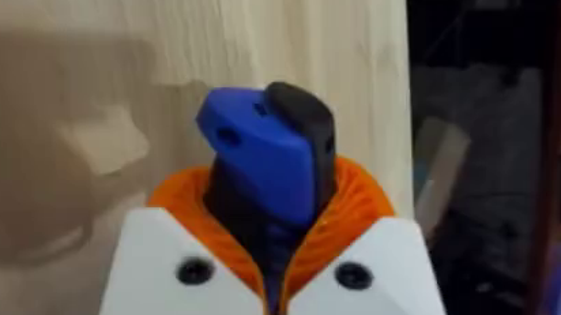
* **the blue screwdriver located at 264,162 depth value:** 16.0 cm.
* **farther one between pixel 158,252 and pixel 164,172:** Pixel 164,172.
* **depth of pixel 319,165:** 16.4 cm.
